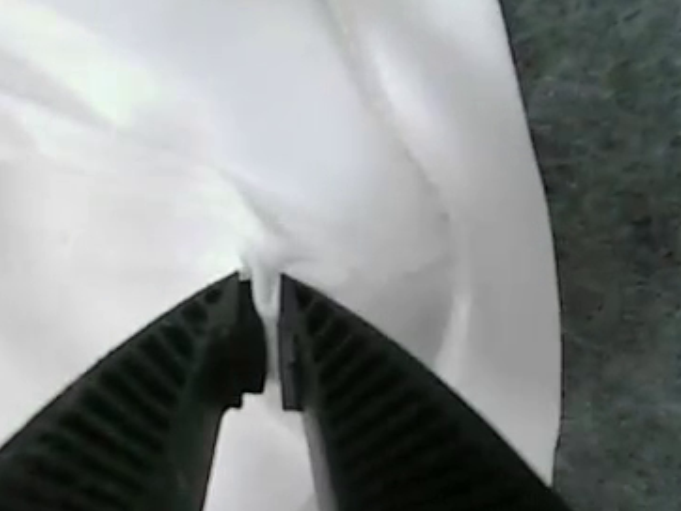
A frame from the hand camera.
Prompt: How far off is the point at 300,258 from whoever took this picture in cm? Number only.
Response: 15.1

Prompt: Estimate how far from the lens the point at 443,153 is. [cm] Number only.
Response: 14.3

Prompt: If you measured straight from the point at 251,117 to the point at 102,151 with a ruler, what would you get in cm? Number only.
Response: 2.7

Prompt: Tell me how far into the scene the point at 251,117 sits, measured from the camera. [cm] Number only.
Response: 14.0

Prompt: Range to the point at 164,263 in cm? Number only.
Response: 15.6

